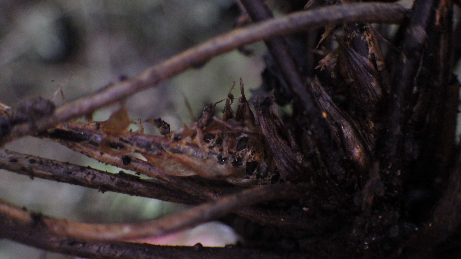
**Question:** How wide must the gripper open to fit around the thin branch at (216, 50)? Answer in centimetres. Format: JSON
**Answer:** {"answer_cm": 0.3}

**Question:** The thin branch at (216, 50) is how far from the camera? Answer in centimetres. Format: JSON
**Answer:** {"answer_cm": 8.3}

